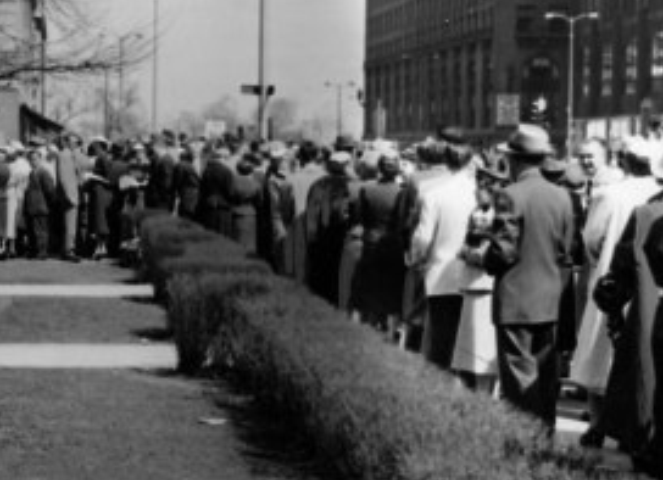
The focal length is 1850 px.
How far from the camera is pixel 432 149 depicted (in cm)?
1369

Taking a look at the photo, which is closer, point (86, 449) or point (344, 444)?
point (344, 444)

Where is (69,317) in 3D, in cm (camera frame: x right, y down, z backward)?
(-271, 80, -1919)

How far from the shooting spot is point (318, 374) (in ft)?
33.8

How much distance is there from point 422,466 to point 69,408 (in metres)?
5.67

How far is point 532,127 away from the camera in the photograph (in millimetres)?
10683

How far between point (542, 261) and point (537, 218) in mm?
262

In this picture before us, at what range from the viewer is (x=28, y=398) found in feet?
42.3

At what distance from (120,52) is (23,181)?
7.61m

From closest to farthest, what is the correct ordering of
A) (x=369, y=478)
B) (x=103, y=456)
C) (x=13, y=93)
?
(x=369, y=478) → (x=103, y=456) → (x=13, y=93)

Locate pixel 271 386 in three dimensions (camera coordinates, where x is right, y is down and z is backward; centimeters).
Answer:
(-38, 94, -1191)

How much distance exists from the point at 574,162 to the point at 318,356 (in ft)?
13.4

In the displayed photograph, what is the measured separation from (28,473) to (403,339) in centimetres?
495

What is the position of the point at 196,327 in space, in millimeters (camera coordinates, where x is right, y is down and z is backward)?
(-1061, 688, -14560)

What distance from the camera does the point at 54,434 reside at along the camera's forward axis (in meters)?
11.3

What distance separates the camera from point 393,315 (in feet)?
52.7

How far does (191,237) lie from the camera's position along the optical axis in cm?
2101

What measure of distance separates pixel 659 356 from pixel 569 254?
151 inches

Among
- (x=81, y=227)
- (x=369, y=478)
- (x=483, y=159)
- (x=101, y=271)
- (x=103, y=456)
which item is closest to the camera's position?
(x=369, y=478)

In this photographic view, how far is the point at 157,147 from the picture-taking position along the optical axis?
110 feet

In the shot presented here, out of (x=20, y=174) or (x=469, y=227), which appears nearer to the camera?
(x=469, y=227)

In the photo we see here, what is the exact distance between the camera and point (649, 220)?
403 inches

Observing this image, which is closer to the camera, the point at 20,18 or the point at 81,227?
the point at 81,227
